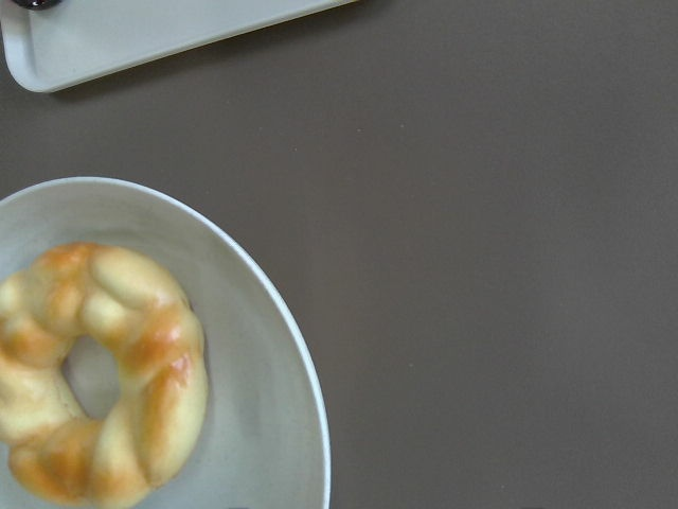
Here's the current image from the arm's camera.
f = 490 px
Tell me how far into the scene the spot at pixel x=363, y=192 sits, measured from the camera. Tell me briefly.
=> The spot at pixel x=363, y=192 sits 30.2cm from the camera.
What distance separates the spot at pixel x=143, y=93 from the camera? Use a full sentence.
=> The spot at pixel x=143, y=93 has a depth from the camera of 34.5cm.
Need depth of the spot at pixel x=345, y=145 from the camera. Use a full sentence.
=> The camera is separated from the spot at pixel x=345, y=145 by 30.4cm.
Need the farther of the spot at pixel x=564, y=341 and the spot at pixel x=244, y=182 from the camera. Use a full sentence.
=> Of the spot at pixel x=564, y=341 and the spot at pixel x=244, y=182, the more remote from the camera is the spot at pixel x=244, y=182.
Tell me the distance from the viewpoint to the spot at pixel x=278, y=273. Use a full sentence.
=> The camera sees the spot at pixel x=278, y=273 at a depth of 32.1cm.
